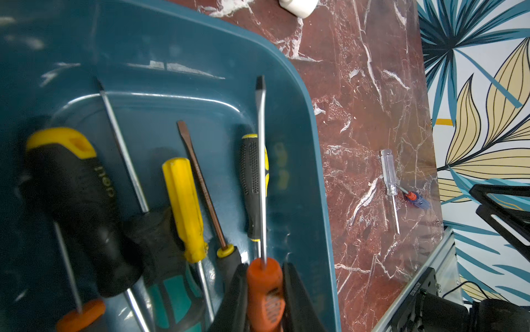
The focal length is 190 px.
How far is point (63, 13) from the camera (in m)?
0.070
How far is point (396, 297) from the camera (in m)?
0.324
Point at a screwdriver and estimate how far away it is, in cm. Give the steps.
Pixel: (249, 172)
Edges: (248, 134), (251, 240)
Apparent size = sqrt((251 - 248)**2 + (240 - 134)**2) = 106 px
Real size ~ 8.3 cm
Distance = focal length * real size / apparent size = 190 * 8.3 / 106 = 14.9 cm
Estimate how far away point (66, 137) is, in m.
0.089
